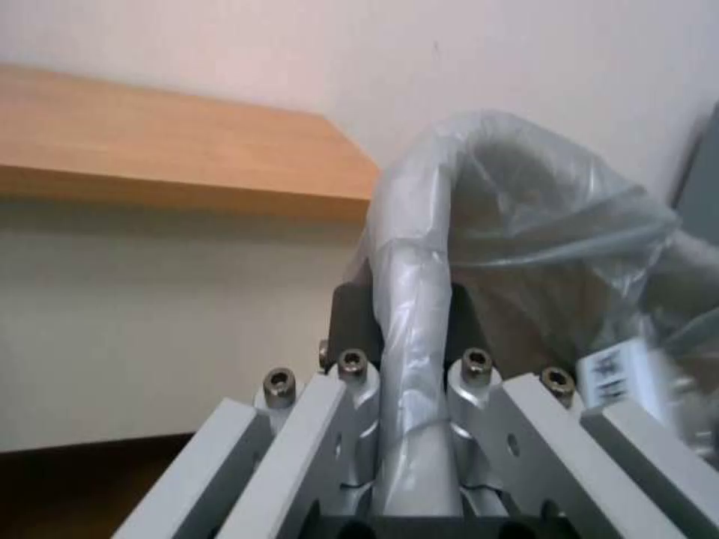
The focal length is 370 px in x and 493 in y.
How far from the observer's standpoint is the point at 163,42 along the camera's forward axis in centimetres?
46.9

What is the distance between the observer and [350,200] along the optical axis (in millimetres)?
236

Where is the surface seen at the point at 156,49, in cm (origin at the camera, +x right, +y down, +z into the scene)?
(-26.3, -21.2, 47.0)

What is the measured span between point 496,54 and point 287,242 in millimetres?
519

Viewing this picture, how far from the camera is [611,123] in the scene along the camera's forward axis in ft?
2.344

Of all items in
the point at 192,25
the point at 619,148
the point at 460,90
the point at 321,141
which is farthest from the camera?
the point at 619,148

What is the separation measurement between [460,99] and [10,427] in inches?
24.32

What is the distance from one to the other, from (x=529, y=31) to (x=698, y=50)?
407 millimetres

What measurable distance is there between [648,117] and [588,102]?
166 mm

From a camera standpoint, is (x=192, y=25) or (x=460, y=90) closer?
(x=192, y=25)

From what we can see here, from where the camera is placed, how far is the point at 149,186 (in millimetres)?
198

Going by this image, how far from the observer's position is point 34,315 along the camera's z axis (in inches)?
8.49

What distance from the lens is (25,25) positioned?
42.6 centimetres

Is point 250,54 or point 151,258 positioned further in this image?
point 250,54

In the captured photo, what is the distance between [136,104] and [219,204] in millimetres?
244

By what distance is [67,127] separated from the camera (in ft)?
0.863

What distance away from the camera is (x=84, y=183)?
0.618 feet

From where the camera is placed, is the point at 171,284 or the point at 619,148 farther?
the point at 619,148

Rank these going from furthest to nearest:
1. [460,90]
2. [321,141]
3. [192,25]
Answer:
[460,90] > [192,25] > [321,141]

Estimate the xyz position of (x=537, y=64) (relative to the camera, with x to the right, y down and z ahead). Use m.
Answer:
(0.311, -0.264, 0.631)

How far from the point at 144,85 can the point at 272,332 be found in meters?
0.371

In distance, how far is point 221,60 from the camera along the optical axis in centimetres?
49.5

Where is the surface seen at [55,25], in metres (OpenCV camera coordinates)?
(-0.364, -0.216, 0.434)
